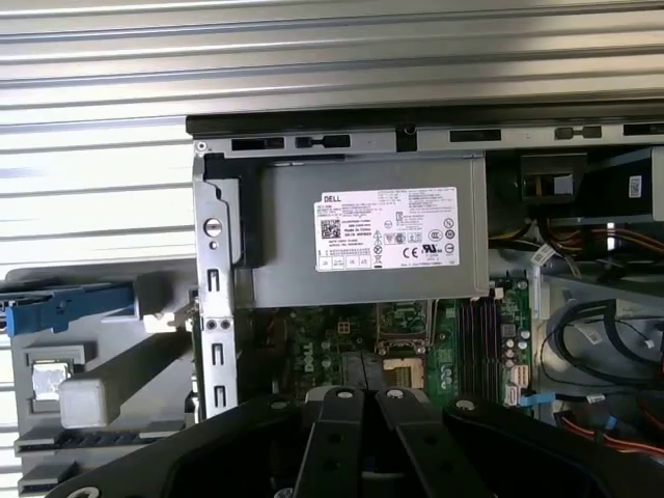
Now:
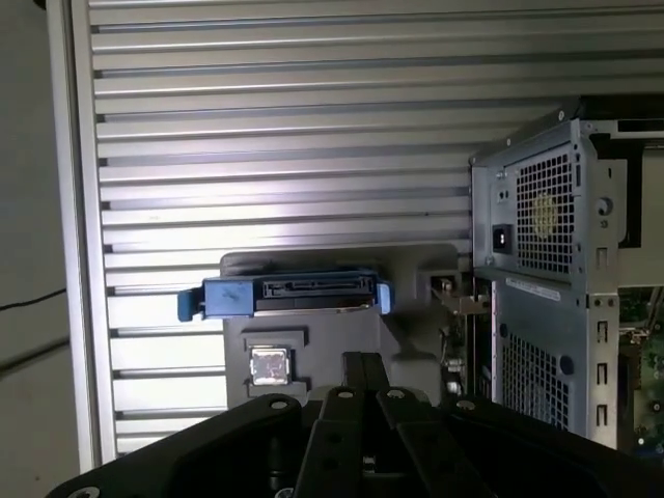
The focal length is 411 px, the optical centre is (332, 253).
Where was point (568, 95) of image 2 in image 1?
[348, 105]
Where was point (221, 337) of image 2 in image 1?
[10, 353]
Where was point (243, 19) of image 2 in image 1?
[18, 34]
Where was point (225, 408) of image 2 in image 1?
[17, 423]
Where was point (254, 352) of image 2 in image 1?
[35, 367]
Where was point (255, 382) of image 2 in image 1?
[37, 397]
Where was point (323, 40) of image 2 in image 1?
[100, 56]
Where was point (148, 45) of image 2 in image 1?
out of view
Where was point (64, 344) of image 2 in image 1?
out of view
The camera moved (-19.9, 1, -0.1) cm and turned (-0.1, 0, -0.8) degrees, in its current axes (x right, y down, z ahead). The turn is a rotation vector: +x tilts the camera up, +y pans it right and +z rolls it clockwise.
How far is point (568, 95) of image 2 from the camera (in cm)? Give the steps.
In image 1: (348, 105)
Lens distortion: small
Without the rotation = (348, 105) rotated by (0.1, 0, 0.8) degrees = (350, 104)
Disparity in x = 350 - 568 = -218 px
Pixels from centre = 350 - 332 = 18 px
Depth = (focal length · move right - pixels from centre · move ahead) / disparity = (411 · (-19.9) - 18 · (-0.1)) / (-218) = (-8178.9 - (-1.8)) / (-218) = -8177.1 / (-218) = 37.5 cm
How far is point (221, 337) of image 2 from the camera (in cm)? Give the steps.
In image 1: (10, 353)
Lens distortion: small
Without the rotation = (10, 353) rotated by (0.1, 0, 0.8) degrees = (9, 348)
Disparity in x = 9 - 221 = -212 px
Pixels from centre = 9 - 332 = -323 px
Depth = (focal length · move right - pixels from centre · move ahead) / disparity = (411 · (-19.9) - (-323) · (-0.1)) / (-212) = (-8178.9 - 32.3) / (-212) = -8211.2 / (-212) = 38.7 cm
